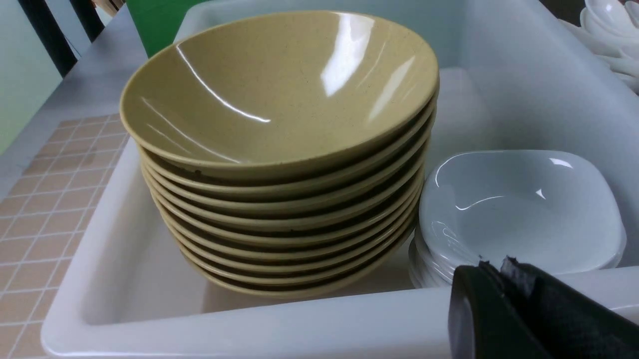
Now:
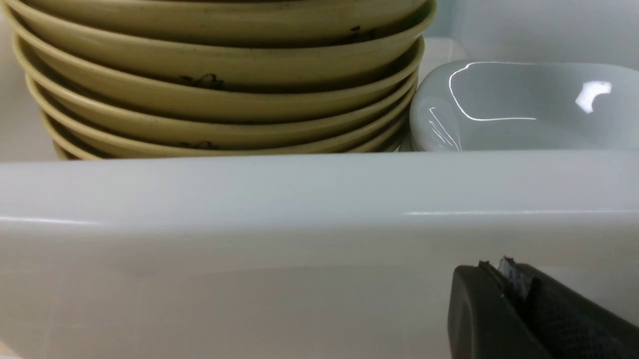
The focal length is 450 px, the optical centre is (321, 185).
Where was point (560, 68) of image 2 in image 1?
[526, 154]
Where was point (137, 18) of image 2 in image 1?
[246, 211]
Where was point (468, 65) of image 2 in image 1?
[453, 157]
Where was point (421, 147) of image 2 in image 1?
[424, 242]
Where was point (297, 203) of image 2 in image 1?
[352, 329]
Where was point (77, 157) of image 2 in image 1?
[205, 268]
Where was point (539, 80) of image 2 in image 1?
[510, 164]
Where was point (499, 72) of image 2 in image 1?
[481, 161]
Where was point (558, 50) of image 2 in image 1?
[537, 110]
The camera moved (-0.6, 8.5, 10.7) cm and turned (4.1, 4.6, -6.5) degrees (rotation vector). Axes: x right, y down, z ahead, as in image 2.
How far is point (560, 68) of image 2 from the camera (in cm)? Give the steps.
Match in image 1: (526, 154)
Lens distortion: small
Corrected for the turn = (526, 154) rotated by (-4.1, -4.6, 6.5) degrees = (484, 207)
Shift in y = 207 − 68 = 139 px
Pixels from centre = 207 − 185 = 22 px
Depth = (focal length × move down − pixels from centre × move ahead) ÷ shift = (450 × 8.5 − 22 × 10.7) ÷ 139 = (3825 − 235.4) ÷ 139 = 3589.6 ÷ 139 = 25.8 cm
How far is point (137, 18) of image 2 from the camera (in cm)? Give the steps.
Match in image 1: (246, 211)
Lens distortion: small
Corrected for the turn = (246, 211) rotated by (-4.1, -4.6, 6.5) degrees = (203, 233)
Shift in y = 233 − 18 = 215 px
Pixels from centre = 233 − 185 = 48 px
Depth = (focal length × move down − pixels from centre × move ahead) ÷ shift = (450 × 8.5 − 48 × 10.7) ÷ 215 = (3825 − 513.6) ÷ 215 = 3311.4 ÷ 215 = 15.4 cm
